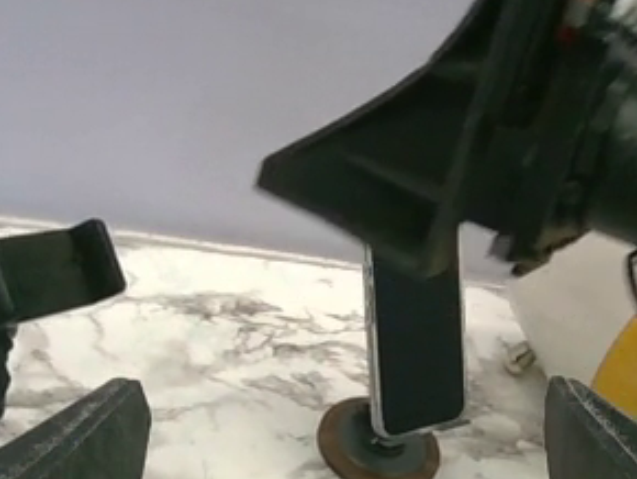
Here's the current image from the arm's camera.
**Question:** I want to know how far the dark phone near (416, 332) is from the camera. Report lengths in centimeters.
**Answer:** Maybe 57.2 centimeters.

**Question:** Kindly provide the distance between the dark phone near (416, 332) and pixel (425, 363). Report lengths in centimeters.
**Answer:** Somewhere around 2.3 centimeters.

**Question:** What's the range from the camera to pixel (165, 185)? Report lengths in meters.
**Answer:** Depth: 0.773 meters.

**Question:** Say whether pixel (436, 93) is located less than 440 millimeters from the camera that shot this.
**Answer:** Yes

